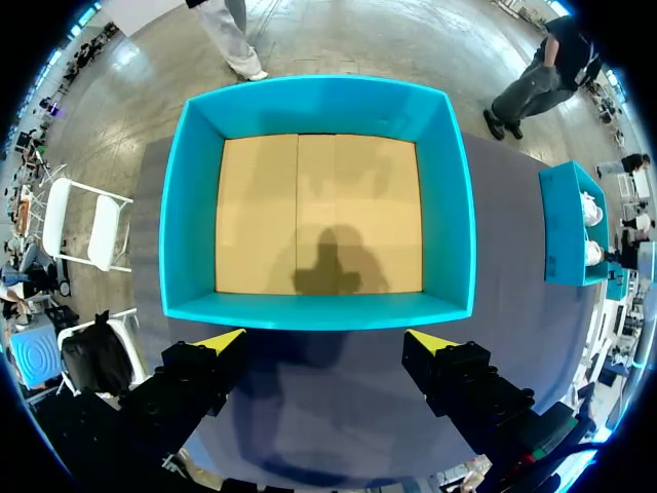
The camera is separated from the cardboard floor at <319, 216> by 34.1cm.
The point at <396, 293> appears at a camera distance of 33.8cm.
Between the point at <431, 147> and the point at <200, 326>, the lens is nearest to the point at <431, 147>.
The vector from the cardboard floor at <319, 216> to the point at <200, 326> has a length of 30.1cm.
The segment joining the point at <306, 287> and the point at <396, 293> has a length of 14.7cm.
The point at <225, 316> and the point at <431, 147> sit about 36.6cm from each other.
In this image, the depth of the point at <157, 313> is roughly 34.6cm.
